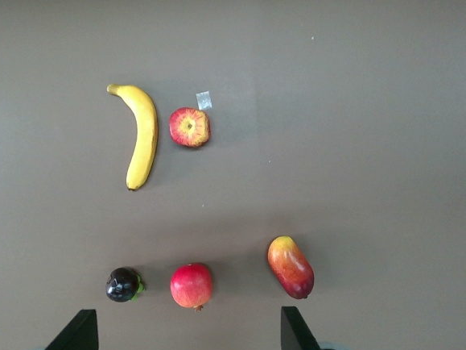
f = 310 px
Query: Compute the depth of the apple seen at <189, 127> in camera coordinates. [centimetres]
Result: 51.3 centimetres or so.
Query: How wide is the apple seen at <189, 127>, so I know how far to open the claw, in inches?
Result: 2.5 inches, roughly.
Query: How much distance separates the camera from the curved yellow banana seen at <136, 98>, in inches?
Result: Depth: 21.1 inches.
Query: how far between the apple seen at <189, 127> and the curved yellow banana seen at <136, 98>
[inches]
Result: Around 4.3 inches, point to point.
